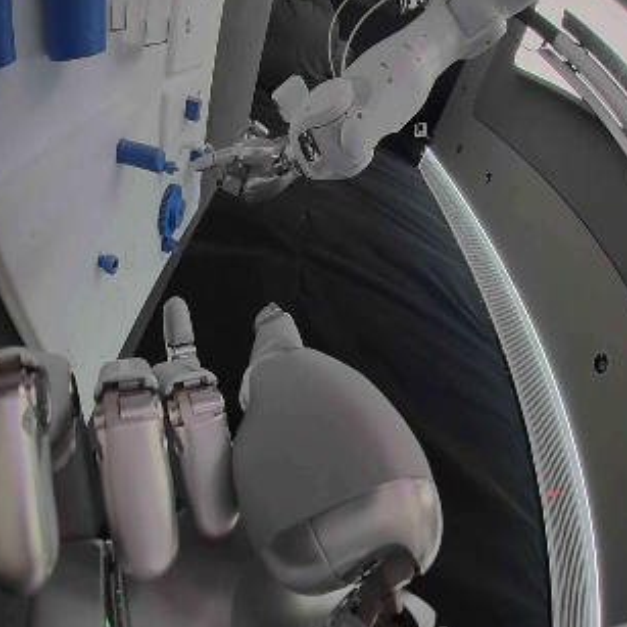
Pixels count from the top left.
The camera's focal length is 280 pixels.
Which one is closer up, the spot at pixel 340,186 or the spot at pixel 121,113?
Answer:
the spot at pixel 121,113
Which one is closer up, the spot at pixel 448,94 or the spot at pixel 407,364?
Answer:
the spot at pixel 407,364
Which one is closer up, the spot at pixel 497,229 or the spot at pixel 307,327?
Answer:
the spot at pixel 307,327
Need depth of the spot at pixel 462,101 from the camera.
Answer:
2.29 meters
Any idea how far the spot at pixel 340,186 is from the spot at pixel 448,94?
Answer:
2.02 meters
